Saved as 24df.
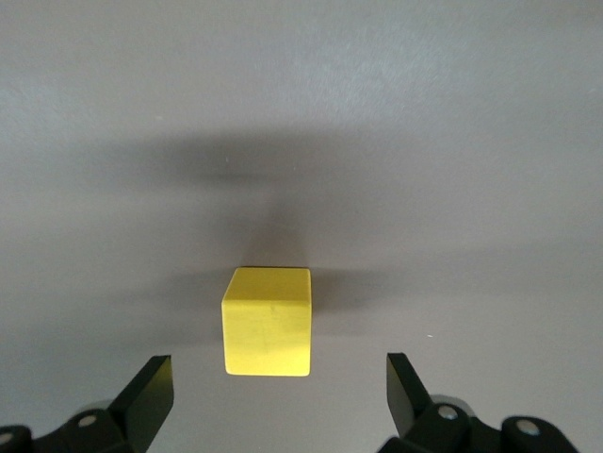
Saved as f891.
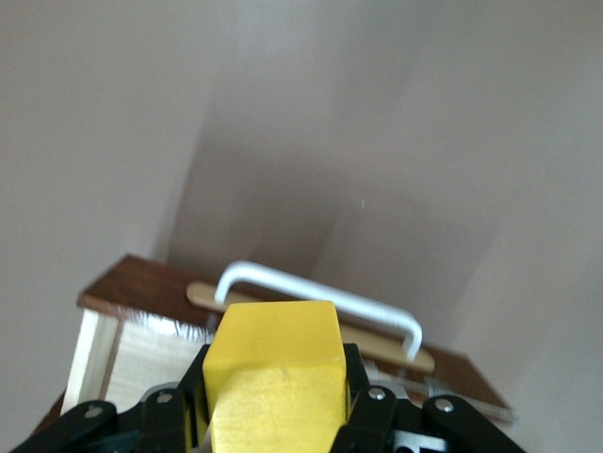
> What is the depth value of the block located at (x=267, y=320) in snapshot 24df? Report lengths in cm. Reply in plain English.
20.3 cm.
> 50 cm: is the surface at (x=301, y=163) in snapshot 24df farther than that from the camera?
Nope
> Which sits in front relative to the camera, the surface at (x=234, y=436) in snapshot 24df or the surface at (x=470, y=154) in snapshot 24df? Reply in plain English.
The surface at (x=470, y=154) in snapshot 24df is closer.
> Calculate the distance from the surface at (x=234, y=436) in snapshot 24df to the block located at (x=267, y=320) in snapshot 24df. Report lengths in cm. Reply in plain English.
About 15.2 cm apart.
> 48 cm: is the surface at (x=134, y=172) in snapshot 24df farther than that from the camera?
Nope
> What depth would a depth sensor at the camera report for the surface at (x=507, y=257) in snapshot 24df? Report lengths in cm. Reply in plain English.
23.9 cm.
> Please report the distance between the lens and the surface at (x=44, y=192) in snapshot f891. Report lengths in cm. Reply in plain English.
37.8 cm or so.
